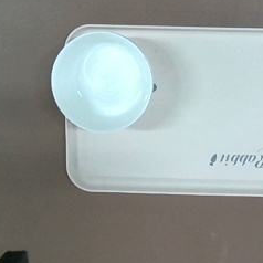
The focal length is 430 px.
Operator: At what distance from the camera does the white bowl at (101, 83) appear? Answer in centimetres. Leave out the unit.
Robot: 54.2
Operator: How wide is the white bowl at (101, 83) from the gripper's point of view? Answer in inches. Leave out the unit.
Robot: 4.7
